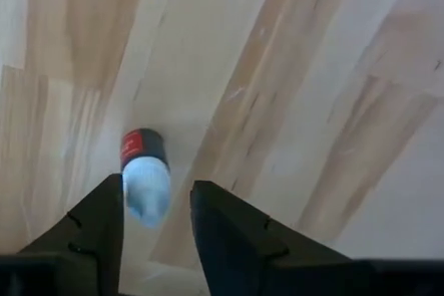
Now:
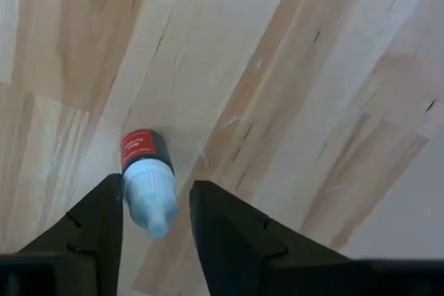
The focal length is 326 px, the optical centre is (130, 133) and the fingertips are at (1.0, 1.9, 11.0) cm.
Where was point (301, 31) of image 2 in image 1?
out of view
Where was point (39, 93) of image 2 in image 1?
[52, 76]
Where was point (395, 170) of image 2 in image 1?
[406, 131]
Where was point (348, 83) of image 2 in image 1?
[353, 47]
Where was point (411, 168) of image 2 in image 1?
[423, 128]
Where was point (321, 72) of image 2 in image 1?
[324, 37]
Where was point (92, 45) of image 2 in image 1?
[98, 26]
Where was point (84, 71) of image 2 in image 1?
[92, 52]
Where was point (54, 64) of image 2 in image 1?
[64, 47]
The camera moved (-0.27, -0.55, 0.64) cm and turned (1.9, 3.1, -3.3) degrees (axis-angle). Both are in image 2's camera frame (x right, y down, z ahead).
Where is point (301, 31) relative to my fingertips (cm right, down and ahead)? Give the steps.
In image 1: out of view, so can't triangulate
Depth by eye ≈ 11.5 cm
Right of the camera = (x − centre x) × depth / focal length = (301 − 130) × 11.5 / 326 = 6.0 cm
Down from the camera = (y − centre y) × depth / focal length = (31 − 133) × 11.5 / 326 = -3.6 cm
Offset = (right, down, depth) − fingertips = (6.0, -3.6, 11.5) − (1.0, 1.9, 11.0) = (5.0, -5.5, 0.5) cm
Is that point where the fingertips would close? no
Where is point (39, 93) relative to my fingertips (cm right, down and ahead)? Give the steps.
In image 1: (52, 76)
Lens distortion: small
With the camera's turn undone = (52, 76) rotated by (-1.9, -3.1, 3.3) degrees = (37, 81)
Parallax in y = 81 − 93 = -12 px
Pixels from centre = 81 − 133 = -52 px
Depth = (focal length × move down − pixels from centre × move ahead) / parallax = (326 × (-0.55) − (-52) × 0.64) / (-12) = (-179.3 − (-33.28)) / (-12) = -146.02 / (-12) = 12.2 cm
Right of the camera = (x − centre x) × depth / focal length = (39 − 130) × 12.2 / 326 = -3.4 cm
Down from the camera = (y − centre y) × depth / focal length = (93 − 133) × 12.2 / 326 = -1.5 cm
Offset = (right, down, depth) − fingertips = (-3.4, -1.5, 12.2) − (1.0, 1.9, 11.0) = (-4.4, -3.4, 1.2) cm
Is that point where the fingertips would close? no
